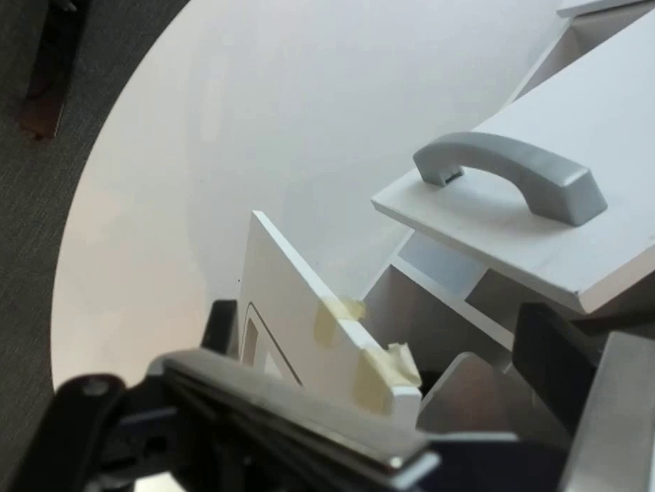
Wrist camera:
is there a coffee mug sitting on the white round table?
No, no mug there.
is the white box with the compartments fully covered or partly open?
It's partly open, with some of the inside showing.
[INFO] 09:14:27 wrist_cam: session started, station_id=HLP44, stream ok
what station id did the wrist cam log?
The log gives the station id as HLP44.
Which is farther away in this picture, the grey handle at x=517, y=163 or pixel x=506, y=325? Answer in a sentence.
Pixel x=506, y=325 is farther.
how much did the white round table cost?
Can't tell from a photo.
